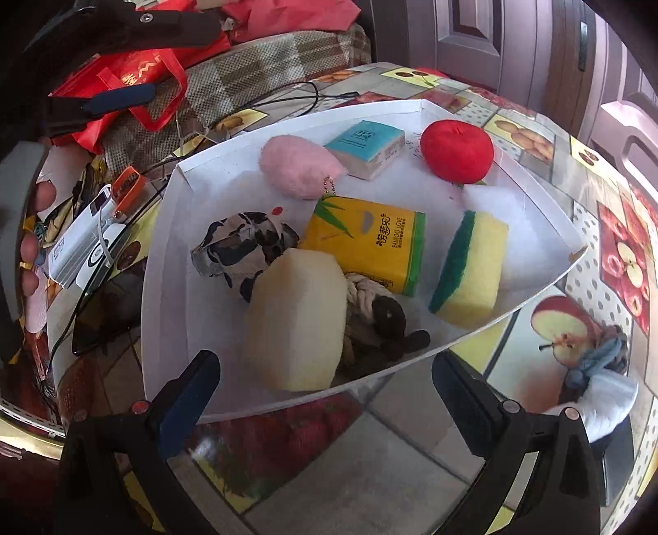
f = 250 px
Q1. What's the distance to the white tray at (173, 264) from the camera position?
Options: 0.119 m | 0.261 m | 0.177 m | 0.386 m
A1. 0.177 m

Q2. What's the distance to the cow-print cloth at (243, 247) from the camera position?
Options: 0.259 m | 0.749 m | 0.441 m | 0.152 m
A2. 0.152 m

Q3. What's the distance to the teal tissue pack at (366, 148) from the camera position?
Options: 0.205 m | 0.078 m | 0.332 m | 0.127 m
A3. 0.205 m

Q4. What's the distance to the pink fluffy pouch at (298, 167) from the camera position?
Options: 0.193 m | 0.270 m | 0.379 m | 0.530 m
A4. 0.193 m

Q5. What's the distance to the yellow tissue pack at (370, 243) from the camera position?
Options: 0.104 m | 0.150 m
A5. 0.150 m

Q6. What's the distance to the surface at (474, 120) from the camera position?
Options: 0.282 m | 0.172 m
A6. 0.282 m

Q7. Find the real distance, not the image one, between the surface at (531, 378) and the pale foam block at (296, 321).
Options: 0.152 m | 0.615 m | 0.076 m | 0.306 m
A7. 0.152 m

Q8. What's the difference between how far the red ball at (457, 152) is and how far the yellow-green sponge at (471, 270) is from the camera?
Options: 0.051 m | 0.029 m | 0.009 m | 0.016 m
A8. 0.051 m

